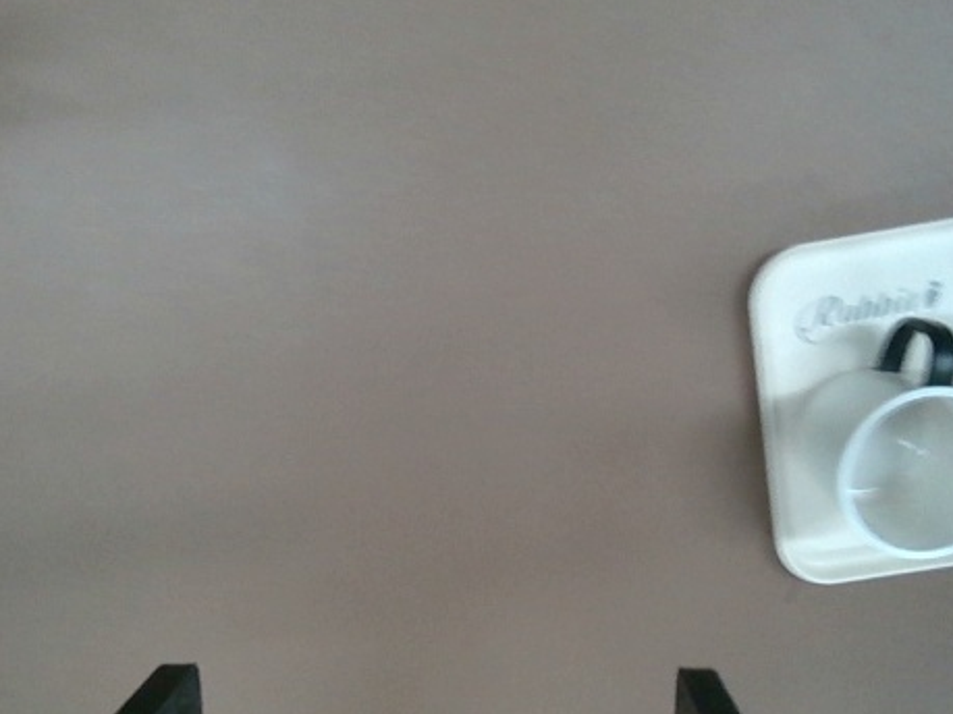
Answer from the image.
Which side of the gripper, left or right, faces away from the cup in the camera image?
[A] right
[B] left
[B]
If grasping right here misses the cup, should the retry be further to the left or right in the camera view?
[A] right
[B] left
[A]
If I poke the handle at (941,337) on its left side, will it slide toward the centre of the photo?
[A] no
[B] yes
[A]
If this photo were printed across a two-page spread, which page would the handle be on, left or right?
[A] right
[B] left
[A]
